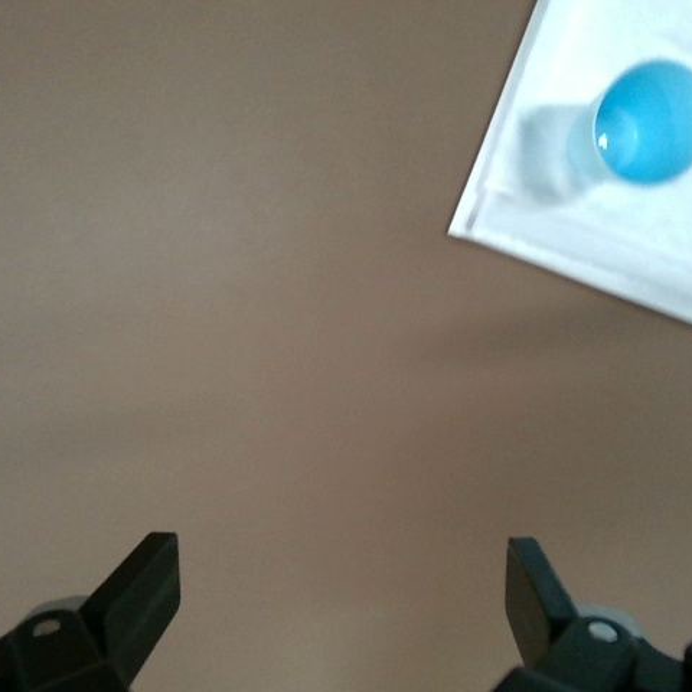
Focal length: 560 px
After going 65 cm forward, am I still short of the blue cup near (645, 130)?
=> No.
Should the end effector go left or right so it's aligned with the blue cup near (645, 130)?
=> right
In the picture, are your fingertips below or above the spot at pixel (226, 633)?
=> Above.
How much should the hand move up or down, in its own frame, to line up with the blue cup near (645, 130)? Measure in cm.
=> up: 20.5
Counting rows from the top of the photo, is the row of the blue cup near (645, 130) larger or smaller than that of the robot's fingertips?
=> Smaller.
